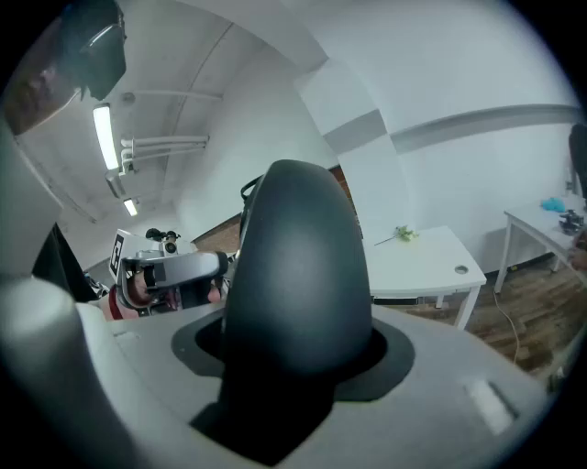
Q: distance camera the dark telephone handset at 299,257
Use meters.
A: ~0.066 m
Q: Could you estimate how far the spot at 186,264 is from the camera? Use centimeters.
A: ~11.5 cm
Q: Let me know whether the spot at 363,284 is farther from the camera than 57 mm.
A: yes
